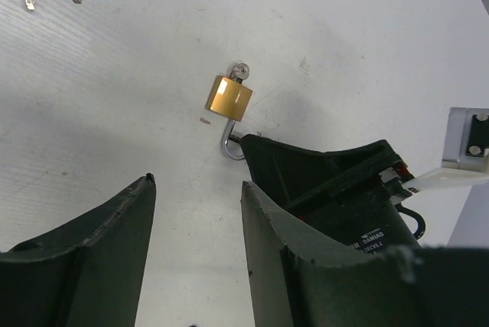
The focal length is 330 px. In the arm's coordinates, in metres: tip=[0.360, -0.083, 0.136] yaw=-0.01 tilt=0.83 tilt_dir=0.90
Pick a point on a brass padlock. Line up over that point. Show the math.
Brass padlock: at (229, 98)
Spot straight below the gripper: (111, 133)
Error right in the picture: about 0.102 m
Error up in the picture: about 0.022 m
Picture right, in the arm's axes = (cos(yaw), sin(yaw)) = (cos(-0.01), sin(-0.01)) = (1.000, -0.010)
Picture up, in the arm's axes = (-sin(yaw), cos(yaw)) = (0.010, 1.000)
Move = error right * picture right + error up * picture up = 0.102 * (1.000, -0.010) + 0.022 * (0.010, 1.000) = (0.102, 0.021) m
Target = tip + move = (0.360, -0.083) + (0.102, 0.021) = (0.462, -0.062) m
Distance to move = sqrt(0.102^2 + 0.021^2) = 0.104 m
Lined up to begin with (within 0.02 m)? 0.104 >= 0.02, so no
